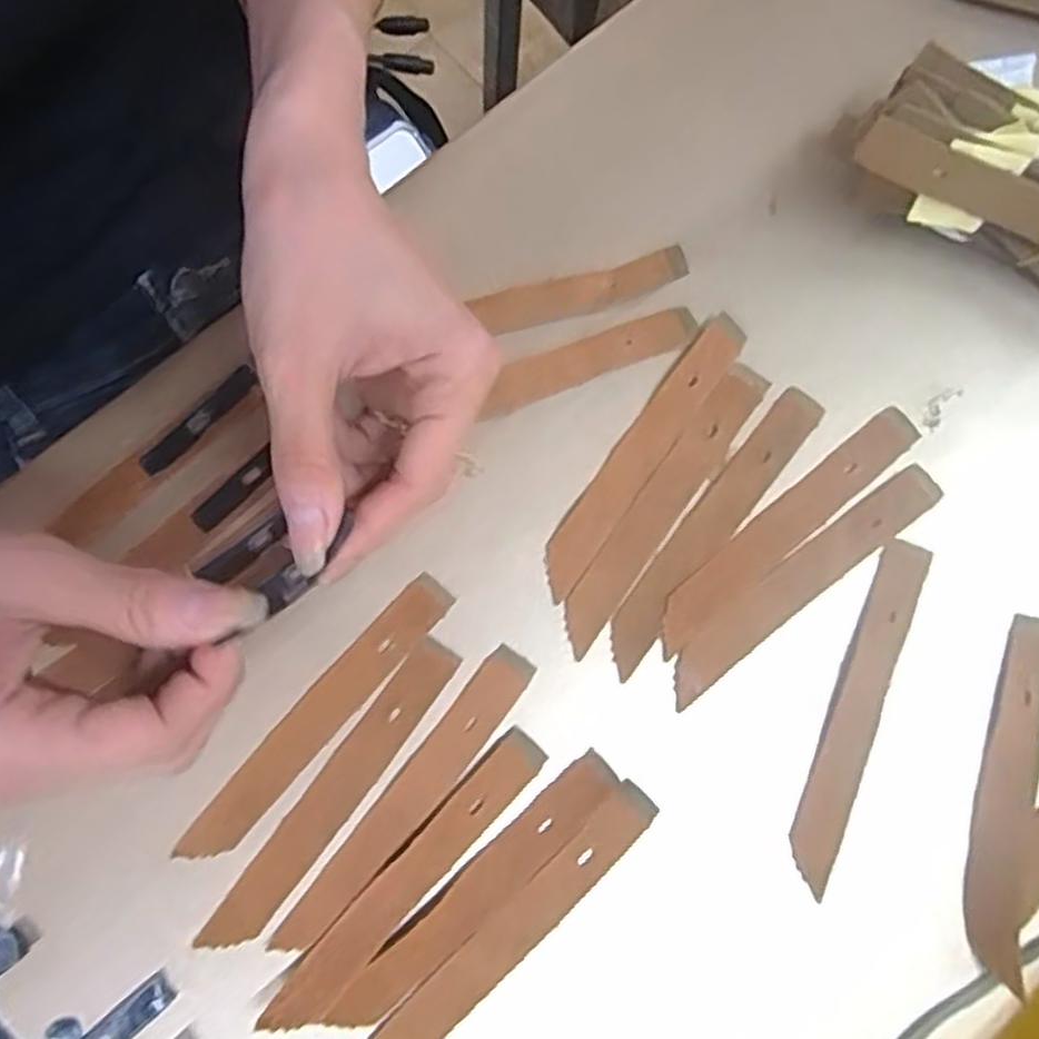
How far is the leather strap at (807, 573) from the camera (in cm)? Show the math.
Edge pixels: (674, 683), (928, 475)
Real size ≈ 11.9 cm
Size in the image = √((928 − 674)² + (683 − 475)²) = 328 px
Focal length ≈ 810 px
Distance = focal length × real size ÷ size in the image = 810 × 11.9 ÷ 328 = 29.4 cm
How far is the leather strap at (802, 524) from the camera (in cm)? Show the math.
Edge pixels: (661, 631), (909, 419)
Real size ≈ 12.0 cm
Size in the image = √((909 − 661)² + (631 − 419)²) = 326 px
Distance = focal length × real size ÷ size in the image = 810 × 12.0 ÷ 326 = 29.8 cm
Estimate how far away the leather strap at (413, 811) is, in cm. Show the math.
Edge pixels: (521, 656), (293, 950)
Real size ≈ 12.8 cm
Size in the image = √((521 − 293)² + (950 − 656)²) = 372 px
Distance = focal length × real size ÷ size in the image = 810 × 12.8 ÷ 372 = 27.9 cm
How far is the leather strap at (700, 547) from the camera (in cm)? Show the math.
Edge pixels: (807, 396), (613, 660)
Real size ≈ 12.0 cm
Size in the image = √((807 − 613)² + (660 − 396)²) = 328 px
Distance = focal length × real size ÷ size in the image = 810 × 12.0 ÷ 328 = 29.6 cm
